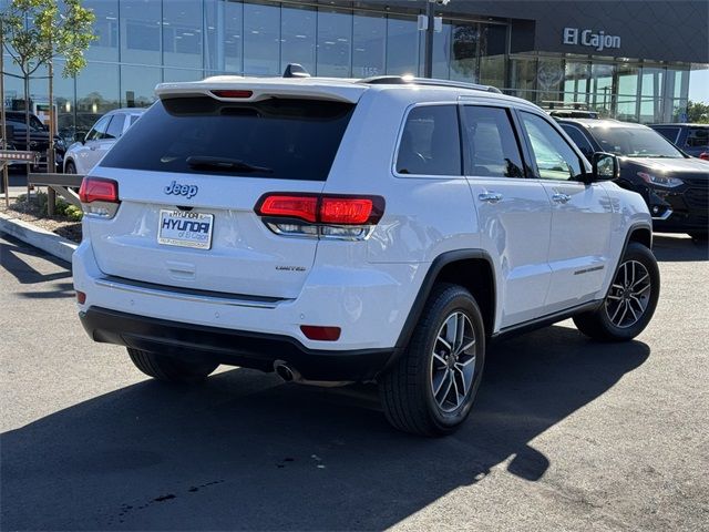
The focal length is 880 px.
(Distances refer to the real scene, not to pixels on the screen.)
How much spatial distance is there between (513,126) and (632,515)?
2617mm

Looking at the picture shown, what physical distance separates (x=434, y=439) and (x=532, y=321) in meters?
1.26

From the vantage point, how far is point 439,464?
4359 mm

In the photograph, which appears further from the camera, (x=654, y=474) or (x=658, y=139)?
(x=658, y=139)

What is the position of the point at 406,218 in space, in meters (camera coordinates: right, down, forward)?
(0.25, -0.23, 4.25)

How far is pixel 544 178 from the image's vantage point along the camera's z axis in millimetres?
5707

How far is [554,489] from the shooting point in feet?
13.4

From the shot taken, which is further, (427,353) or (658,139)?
(658,139)

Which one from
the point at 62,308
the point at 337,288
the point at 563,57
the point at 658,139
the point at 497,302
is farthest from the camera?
the point at 563,57

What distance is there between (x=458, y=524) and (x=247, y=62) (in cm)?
2836

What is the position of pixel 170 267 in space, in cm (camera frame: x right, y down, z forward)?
(-92, 1, 436)

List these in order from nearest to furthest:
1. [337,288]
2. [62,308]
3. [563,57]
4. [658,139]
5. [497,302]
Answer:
[337,288] < [497,302] < [62,308] < [658,139] < [563,57]

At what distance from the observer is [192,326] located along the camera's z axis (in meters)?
4.25

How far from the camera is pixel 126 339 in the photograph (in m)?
4.50

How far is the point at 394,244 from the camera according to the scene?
418 centimetres

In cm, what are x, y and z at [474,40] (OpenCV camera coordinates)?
(480, -900, 3500)

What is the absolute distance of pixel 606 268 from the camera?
645 centimetres

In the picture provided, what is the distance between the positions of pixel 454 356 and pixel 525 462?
706mm

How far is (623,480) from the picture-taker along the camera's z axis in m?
4.23

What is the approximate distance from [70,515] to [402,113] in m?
2.48

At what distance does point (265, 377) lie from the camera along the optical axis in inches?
228

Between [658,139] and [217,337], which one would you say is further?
[658,139]

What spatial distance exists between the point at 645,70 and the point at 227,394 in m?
37.5
